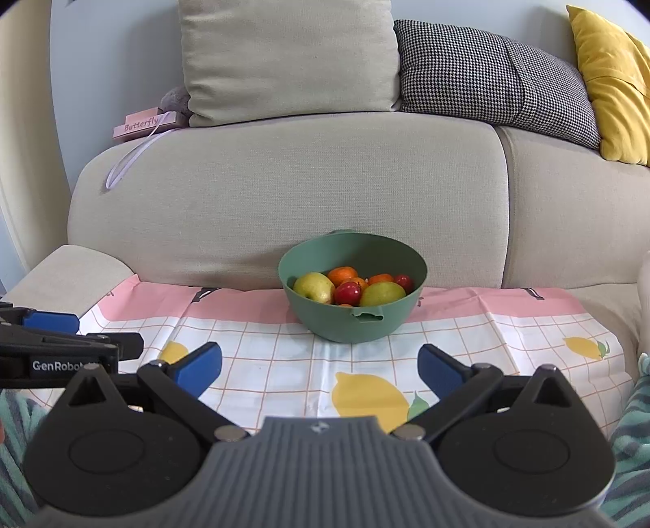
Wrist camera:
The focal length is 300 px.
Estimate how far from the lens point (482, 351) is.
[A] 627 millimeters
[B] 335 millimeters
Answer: B
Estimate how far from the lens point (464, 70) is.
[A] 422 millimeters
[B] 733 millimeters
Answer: A
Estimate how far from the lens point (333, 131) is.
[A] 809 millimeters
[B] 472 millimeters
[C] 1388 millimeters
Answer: B
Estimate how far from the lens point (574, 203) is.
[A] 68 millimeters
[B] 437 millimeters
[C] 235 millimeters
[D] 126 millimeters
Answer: B
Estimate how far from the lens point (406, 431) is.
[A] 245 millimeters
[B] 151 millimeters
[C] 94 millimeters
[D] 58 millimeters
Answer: D
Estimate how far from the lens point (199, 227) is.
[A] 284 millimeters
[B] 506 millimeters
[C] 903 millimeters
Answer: B
